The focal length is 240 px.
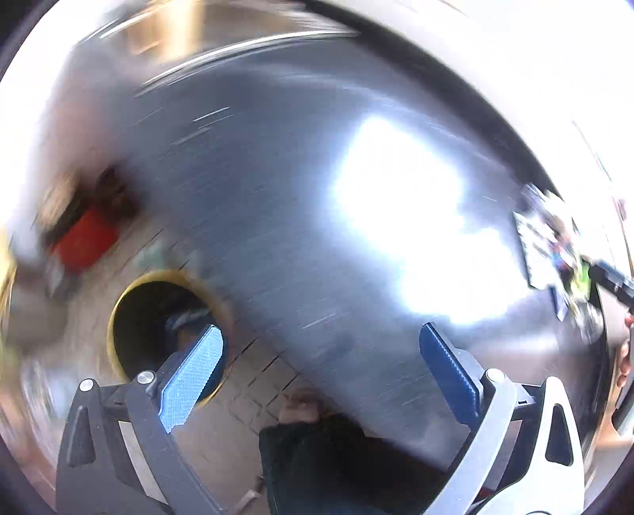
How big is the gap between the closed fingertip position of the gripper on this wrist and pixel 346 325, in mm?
49

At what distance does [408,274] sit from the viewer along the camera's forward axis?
7.87 inches

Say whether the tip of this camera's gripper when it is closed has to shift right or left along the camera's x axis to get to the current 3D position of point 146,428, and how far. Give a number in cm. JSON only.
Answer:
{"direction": "left", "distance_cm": 4.6}

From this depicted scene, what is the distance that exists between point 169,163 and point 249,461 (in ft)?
3.244

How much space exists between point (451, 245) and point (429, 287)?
61 mm

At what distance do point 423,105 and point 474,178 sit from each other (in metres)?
0.149

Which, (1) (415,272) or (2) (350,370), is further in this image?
(1) (415,272)

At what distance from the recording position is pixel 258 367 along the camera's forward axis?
0.803 meters

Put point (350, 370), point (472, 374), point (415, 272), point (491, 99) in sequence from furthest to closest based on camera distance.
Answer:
point (491, 99)
point (415, 272)
point (350, 370)
point (472, 374)

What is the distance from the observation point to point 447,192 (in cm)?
25.2

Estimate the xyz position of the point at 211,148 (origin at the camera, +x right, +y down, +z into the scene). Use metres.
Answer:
(-0.093, -0.099, 0.182)

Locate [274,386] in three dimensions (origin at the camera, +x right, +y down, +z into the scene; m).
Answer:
(-0.158, 0.451, 0.794)

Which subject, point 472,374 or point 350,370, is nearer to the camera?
point 472,374

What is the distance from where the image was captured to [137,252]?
0.795 m

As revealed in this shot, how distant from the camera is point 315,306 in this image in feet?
0.557

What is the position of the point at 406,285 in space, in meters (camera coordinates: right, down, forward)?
(0.076, 0.020, 0.196)

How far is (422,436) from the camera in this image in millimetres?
159

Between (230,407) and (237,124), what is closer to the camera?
(237,124)

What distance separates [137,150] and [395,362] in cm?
29.2

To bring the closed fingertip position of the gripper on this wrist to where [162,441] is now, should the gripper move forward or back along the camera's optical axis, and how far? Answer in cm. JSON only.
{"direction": "back", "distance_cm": 9.1}

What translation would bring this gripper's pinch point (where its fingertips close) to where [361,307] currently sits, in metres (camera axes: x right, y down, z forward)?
(0.034, 0.000, 0.050)

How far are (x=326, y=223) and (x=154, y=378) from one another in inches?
6.29

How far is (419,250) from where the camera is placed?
211mm

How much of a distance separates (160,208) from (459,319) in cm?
28.1

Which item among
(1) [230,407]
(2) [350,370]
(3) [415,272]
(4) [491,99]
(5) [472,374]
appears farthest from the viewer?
(1) [230,407]

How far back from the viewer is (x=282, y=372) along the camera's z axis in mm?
818

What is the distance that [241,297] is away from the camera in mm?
157
